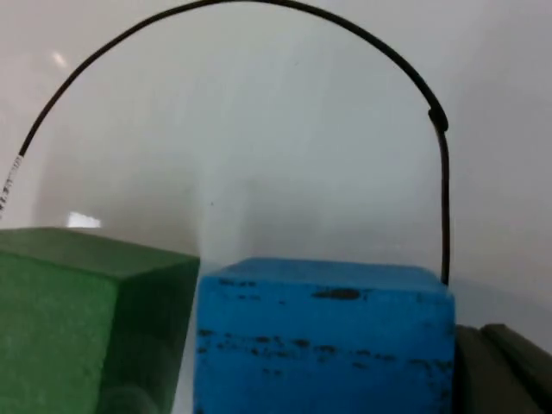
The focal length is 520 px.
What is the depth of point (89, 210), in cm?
17.1
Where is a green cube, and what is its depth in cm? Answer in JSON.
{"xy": [78, 319], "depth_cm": 11.5}
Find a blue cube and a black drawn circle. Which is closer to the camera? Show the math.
Blue cube: at (323, 341), depth: about 10.0 cm
Black drawn circle: at (443, 198), depth: about 15.1 cm
Compare the depths: 10.0 < 15.1
Closer: blue cube
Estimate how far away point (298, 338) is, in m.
0.101
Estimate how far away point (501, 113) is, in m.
0.149
